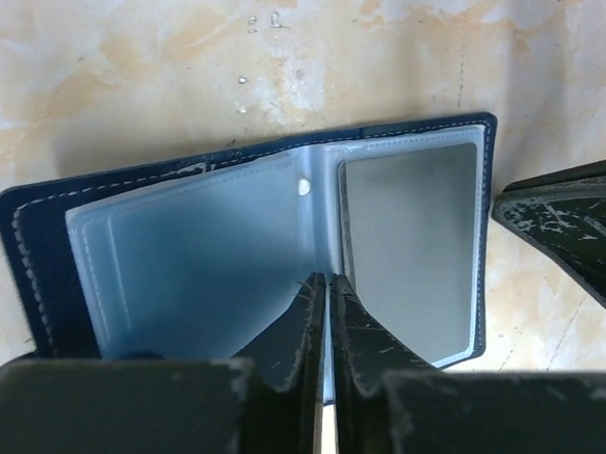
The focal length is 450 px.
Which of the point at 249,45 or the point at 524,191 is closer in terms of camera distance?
the point at 249,45

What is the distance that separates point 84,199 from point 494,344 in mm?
182

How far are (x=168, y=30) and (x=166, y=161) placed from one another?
1.32 inches

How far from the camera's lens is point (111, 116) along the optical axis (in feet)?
0.389

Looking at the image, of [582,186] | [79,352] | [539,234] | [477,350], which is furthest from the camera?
[477,350]

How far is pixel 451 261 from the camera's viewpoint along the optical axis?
165 millimetres

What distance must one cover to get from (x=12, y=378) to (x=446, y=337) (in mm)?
164

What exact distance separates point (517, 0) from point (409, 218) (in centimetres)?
8.7

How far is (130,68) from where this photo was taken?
11.7 centimetres

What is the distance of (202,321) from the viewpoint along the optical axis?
0.130m

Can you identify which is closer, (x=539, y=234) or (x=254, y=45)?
(x=254, y=45)

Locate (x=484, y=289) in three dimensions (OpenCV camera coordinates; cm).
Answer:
(8.0, 2.7, 19.2)

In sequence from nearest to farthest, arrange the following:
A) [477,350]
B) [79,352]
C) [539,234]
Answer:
[79,352], [539,234], [477,350]

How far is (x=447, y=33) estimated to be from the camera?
148 mm

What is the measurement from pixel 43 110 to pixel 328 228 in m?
0.084

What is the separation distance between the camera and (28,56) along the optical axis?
0.355ft

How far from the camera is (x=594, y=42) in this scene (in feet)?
0.569

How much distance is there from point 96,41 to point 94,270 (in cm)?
5.6

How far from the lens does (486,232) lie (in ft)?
0.583

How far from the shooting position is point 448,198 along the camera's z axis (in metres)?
0.157

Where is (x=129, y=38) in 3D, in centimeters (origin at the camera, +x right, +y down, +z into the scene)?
(-4.4, -4.7, 11.5)

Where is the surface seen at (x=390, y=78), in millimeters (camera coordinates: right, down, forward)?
(29, -48, 145)

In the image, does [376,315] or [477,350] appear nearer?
[376,315]
